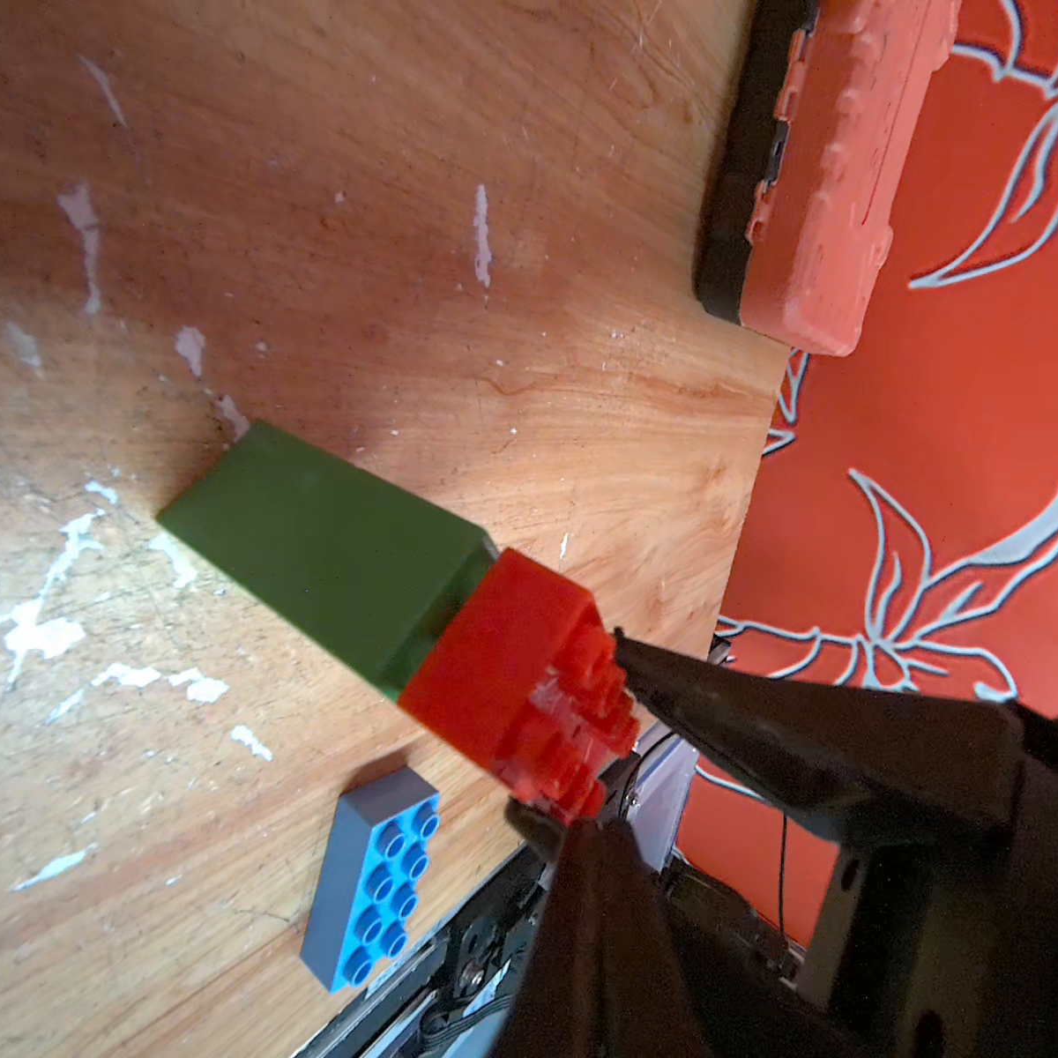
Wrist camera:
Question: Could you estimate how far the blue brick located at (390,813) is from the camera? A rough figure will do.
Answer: 0.21 meters

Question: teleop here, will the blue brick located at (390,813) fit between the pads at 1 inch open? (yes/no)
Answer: No

